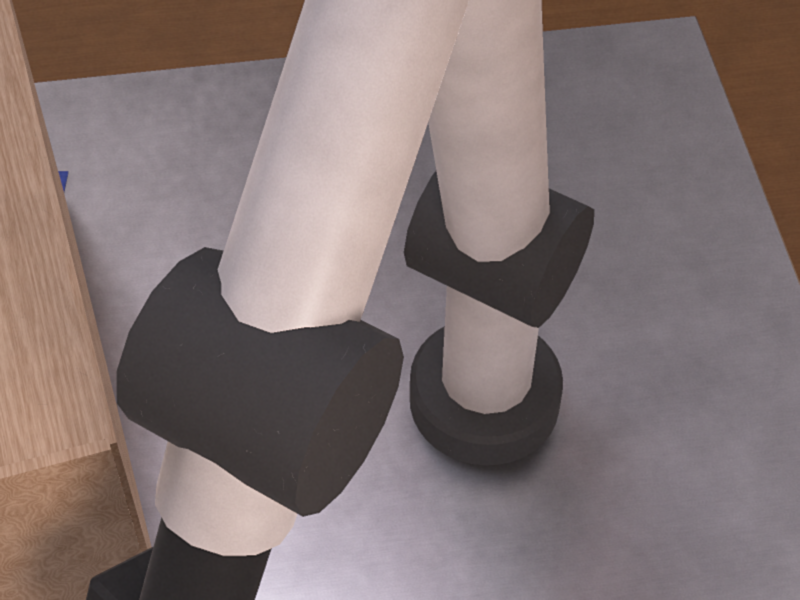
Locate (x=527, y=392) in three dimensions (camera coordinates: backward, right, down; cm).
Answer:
(-100.4, 8.7, 6.3)

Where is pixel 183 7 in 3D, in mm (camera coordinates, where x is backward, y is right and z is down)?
(-2170, -317, -429)

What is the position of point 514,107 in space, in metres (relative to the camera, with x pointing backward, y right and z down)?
(-0.716, 0.055, -0.093)

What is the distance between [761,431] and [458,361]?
22.9 centimetres

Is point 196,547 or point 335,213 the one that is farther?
point 196,547

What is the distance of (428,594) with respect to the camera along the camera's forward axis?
0.953 metres

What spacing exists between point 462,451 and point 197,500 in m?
0.413

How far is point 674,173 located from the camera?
1.170 m

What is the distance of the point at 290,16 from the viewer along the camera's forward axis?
2159mm

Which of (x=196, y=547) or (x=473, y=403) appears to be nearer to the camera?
(x=196, y=547)

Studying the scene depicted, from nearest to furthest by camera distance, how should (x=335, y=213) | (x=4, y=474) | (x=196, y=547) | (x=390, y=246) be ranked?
1. (x=335, y=213)
2. (x=196, y=547)
3. (x=4, y=474)
4. (x=390, y=246)

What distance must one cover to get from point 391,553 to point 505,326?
175 millimetres

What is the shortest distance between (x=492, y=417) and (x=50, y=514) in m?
0.353

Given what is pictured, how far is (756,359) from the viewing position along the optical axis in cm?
106.4

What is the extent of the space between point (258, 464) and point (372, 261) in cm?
9.1

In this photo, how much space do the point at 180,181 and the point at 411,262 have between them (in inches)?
13.08

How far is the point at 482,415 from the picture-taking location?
0.993 m

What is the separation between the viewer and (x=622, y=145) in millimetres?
1187

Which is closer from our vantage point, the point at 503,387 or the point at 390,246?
the point at 503,387

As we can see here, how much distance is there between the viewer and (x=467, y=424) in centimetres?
98.9

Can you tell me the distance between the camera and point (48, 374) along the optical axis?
728 millimetres

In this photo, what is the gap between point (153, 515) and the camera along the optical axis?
0.986 m

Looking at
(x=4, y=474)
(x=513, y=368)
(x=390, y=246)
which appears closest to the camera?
(x=4, y=474)
